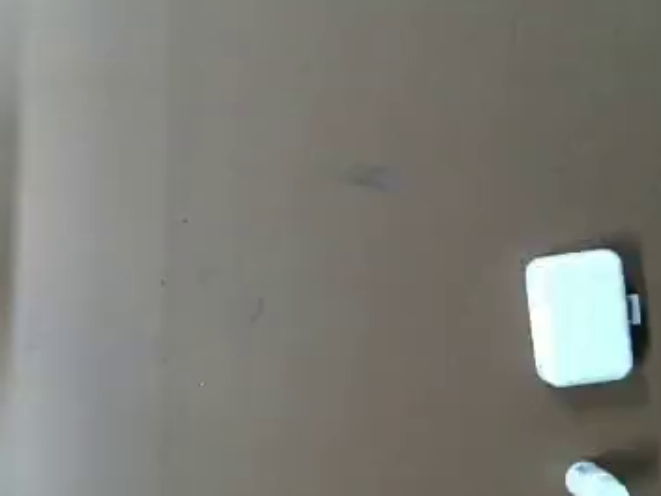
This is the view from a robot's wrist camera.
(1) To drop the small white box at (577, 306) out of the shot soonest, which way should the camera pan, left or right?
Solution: Left
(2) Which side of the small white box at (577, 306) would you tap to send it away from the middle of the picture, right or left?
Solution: Left
